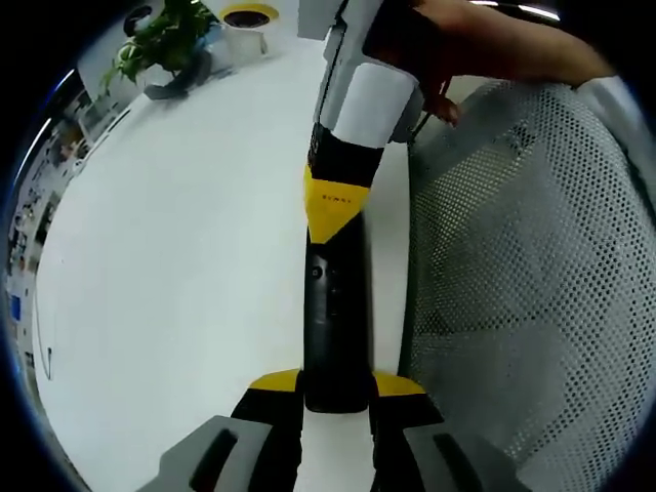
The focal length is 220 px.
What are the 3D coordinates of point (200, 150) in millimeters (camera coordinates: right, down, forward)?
(-166, -134, 197)

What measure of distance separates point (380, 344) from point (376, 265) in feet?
0.174

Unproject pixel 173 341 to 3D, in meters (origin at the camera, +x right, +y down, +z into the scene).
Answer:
(-0.130, 0.064, 0.126)

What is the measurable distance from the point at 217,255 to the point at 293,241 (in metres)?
0.063

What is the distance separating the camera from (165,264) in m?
0.148

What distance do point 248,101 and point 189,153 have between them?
0.118 meters

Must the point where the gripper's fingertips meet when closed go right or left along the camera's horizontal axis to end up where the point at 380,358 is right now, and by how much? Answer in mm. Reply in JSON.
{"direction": "right", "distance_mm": 29}

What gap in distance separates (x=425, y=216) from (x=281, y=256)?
112 millimetres

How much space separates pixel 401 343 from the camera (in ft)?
0.427

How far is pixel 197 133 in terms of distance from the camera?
8.32 inches

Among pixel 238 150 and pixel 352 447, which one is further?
pixel 238 150

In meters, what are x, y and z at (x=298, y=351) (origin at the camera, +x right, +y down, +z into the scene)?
(-0.025, 0.057, 0.129)

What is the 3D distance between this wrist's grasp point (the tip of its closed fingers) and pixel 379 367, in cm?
3.3

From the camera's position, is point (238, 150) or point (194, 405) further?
point (238, 150)

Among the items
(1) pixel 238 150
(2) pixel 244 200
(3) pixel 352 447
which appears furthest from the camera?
(1) pixel 238 150

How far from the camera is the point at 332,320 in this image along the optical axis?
12.4cm

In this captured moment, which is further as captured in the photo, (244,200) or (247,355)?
(244,200)

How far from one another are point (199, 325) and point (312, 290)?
9.2cm

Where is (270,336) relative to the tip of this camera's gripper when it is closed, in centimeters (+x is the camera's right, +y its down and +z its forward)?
(-4.2, -0.1, 0.7)

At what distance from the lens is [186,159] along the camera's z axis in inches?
7.59

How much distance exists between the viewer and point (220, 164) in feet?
0.608

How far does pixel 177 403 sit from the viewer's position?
10.8 centimetres

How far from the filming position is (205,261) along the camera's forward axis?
14.9 cm

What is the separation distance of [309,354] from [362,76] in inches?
5.25

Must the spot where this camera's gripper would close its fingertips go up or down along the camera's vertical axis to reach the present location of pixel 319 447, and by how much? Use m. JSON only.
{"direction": "down", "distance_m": 0.073}

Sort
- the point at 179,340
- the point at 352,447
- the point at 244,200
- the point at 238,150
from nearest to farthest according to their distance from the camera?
1. the point at 352,447
2. the point at 179,340
3. the point at 244,200
4. the point at 238,150

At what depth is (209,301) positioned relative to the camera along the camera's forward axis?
138 millimetres
